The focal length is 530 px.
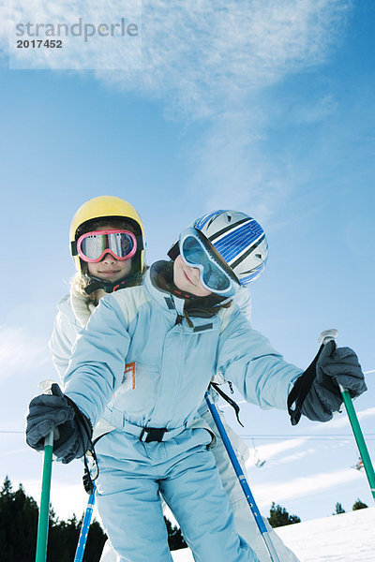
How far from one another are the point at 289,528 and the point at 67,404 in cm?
1837

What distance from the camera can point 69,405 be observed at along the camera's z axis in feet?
7.04

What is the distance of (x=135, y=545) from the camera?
2885mm

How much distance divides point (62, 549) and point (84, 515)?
804 inches

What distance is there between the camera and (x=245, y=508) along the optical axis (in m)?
4.37

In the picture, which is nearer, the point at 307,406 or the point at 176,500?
the point at 307,406

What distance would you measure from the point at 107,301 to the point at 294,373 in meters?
1.22

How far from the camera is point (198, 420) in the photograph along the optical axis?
3.48 meters

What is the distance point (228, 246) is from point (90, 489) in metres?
1.84

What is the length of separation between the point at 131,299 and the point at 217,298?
0.53 m

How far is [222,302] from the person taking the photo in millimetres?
3326

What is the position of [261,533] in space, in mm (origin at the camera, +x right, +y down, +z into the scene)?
(578, 1983, 4137)

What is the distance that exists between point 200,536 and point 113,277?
7.10 feet

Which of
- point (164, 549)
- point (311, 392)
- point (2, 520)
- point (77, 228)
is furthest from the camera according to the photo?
point (2, 520)

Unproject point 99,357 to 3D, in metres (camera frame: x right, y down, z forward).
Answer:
(-0.46, 0.40, 2.75)

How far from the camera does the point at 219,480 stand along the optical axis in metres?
3.27

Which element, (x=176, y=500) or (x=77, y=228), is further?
(x=77, y=228)

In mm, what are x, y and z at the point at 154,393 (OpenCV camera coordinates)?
(-195, 663, 3094)

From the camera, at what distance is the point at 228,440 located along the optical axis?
4.41 metres

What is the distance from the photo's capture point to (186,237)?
3.29 meters

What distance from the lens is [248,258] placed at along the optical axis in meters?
4.14

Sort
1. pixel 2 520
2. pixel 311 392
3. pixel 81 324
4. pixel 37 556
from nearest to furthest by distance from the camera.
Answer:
pixel 37 556 → pixel 311 392 → pixel 81 324 → pixel 2 520

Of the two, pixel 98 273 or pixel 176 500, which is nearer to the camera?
pixel 176 500
